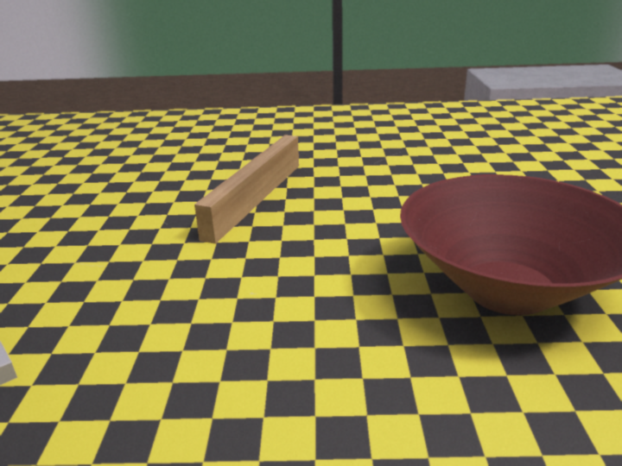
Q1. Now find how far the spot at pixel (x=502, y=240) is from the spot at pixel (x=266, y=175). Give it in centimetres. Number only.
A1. 15.7

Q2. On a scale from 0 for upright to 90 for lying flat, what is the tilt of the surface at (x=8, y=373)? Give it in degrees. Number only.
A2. 0

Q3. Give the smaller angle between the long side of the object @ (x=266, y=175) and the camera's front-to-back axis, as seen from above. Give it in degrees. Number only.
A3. 22

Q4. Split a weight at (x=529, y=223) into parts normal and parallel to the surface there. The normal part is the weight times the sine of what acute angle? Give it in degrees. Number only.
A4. 42

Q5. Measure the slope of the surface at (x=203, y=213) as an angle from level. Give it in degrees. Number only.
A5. 90

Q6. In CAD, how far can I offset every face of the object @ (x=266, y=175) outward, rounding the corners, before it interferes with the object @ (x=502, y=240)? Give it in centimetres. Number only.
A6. 10.6

